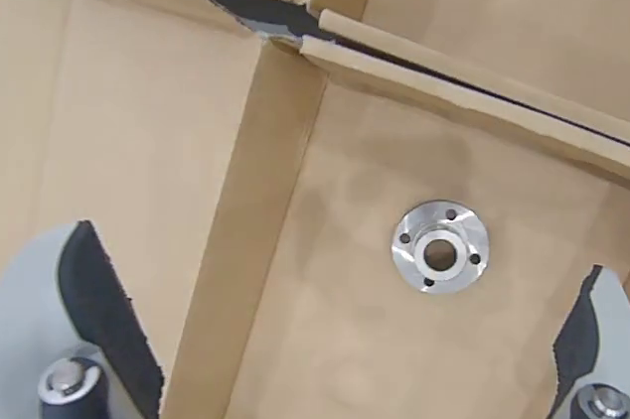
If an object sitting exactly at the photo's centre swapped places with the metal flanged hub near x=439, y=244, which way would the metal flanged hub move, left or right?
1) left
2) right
1
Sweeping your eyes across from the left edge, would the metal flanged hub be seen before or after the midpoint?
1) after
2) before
1
